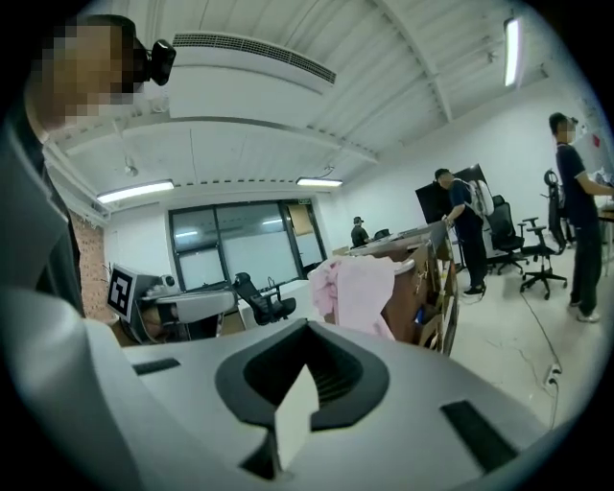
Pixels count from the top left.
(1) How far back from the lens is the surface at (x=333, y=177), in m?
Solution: 3.792
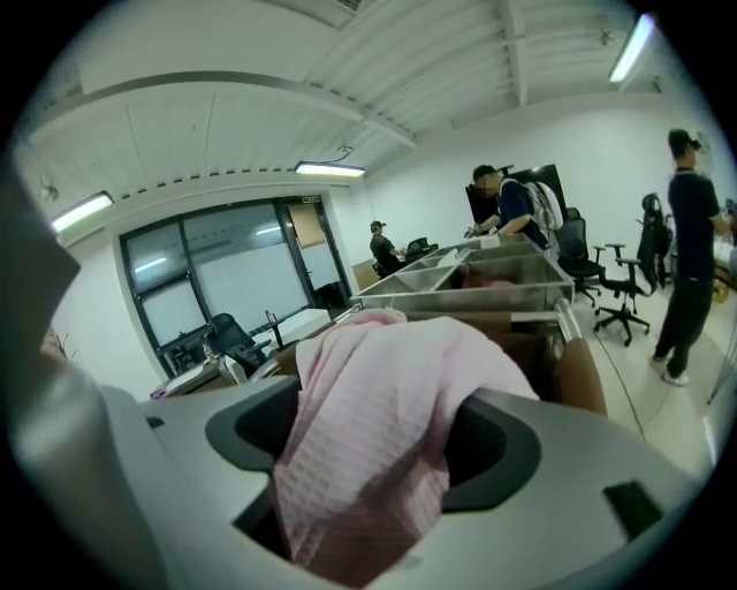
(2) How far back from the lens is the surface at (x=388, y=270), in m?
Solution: 2.745
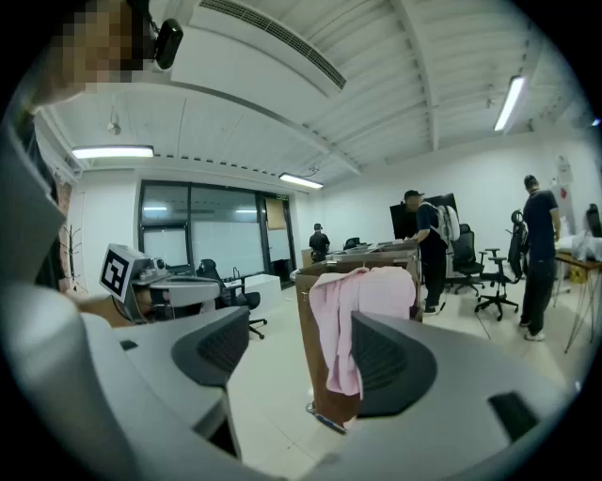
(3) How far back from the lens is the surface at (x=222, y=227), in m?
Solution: 2.905
